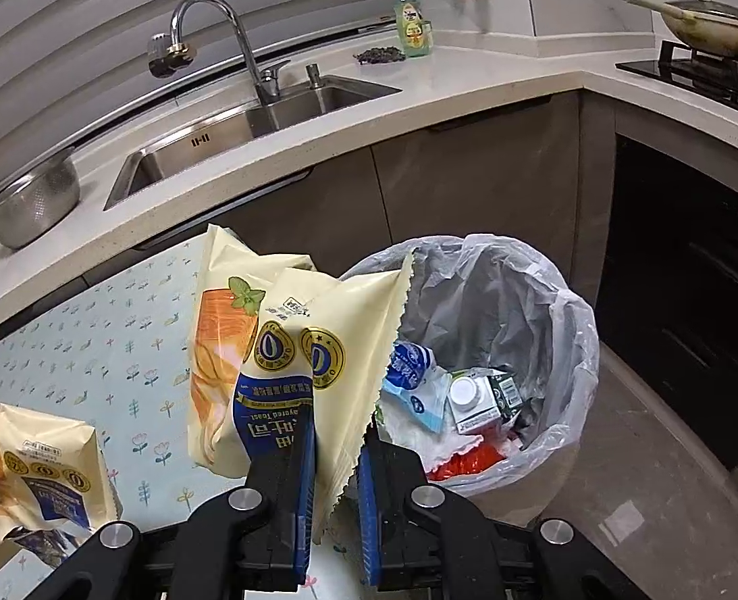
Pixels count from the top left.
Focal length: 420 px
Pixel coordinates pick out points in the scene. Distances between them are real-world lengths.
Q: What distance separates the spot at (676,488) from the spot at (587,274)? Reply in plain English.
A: Just about 0.620 metres.
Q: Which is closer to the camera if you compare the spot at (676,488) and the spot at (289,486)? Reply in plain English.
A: It looks like the spot at (289,486) is nearer.
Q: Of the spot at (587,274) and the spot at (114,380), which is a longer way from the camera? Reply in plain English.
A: The spot at (587,274), it's more distant.
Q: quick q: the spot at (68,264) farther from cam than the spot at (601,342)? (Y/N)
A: N.
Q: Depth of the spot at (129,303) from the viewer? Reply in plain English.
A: Roughly 0.477 metres.
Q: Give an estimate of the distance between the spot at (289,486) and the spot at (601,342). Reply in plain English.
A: My estimate is 1.215 metres.
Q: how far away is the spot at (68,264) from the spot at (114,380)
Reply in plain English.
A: My estimate is 0.276 metres.
